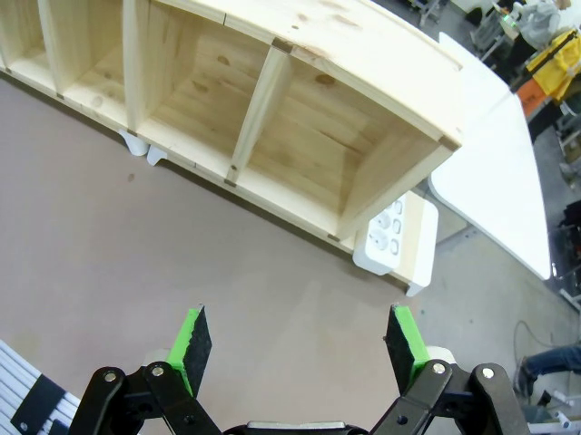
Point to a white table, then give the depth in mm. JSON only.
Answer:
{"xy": [496, 172], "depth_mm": 955}

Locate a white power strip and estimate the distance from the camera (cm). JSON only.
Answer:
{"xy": [389, 238], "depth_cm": 53.7}

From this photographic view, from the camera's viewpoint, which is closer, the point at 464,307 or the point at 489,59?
the point at 464,307

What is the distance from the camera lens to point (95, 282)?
43.1 cm

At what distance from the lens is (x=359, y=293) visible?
579 millimetres

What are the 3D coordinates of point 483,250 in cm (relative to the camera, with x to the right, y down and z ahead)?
(135.5, 18.8, 209.8)

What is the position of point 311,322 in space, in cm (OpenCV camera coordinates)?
(2.8, 16.1, 52.7)

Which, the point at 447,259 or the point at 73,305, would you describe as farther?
the point at 447,259

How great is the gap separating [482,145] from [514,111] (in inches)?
22.74

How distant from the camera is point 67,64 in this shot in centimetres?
42.7

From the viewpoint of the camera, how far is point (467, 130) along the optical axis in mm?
992

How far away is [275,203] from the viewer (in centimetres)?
51.6

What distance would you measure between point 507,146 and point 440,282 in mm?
1003

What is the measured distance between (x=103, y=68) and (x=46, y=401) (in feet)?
2.078

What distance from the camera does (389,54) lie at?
32.7cm

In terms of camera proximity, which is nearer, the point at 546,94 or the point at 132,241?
the point at 132,241

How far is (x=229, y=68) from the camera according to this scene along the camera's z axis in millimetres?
536

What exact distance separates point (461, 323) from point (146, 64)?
6.645ft

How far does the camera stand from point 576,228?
8.649ft
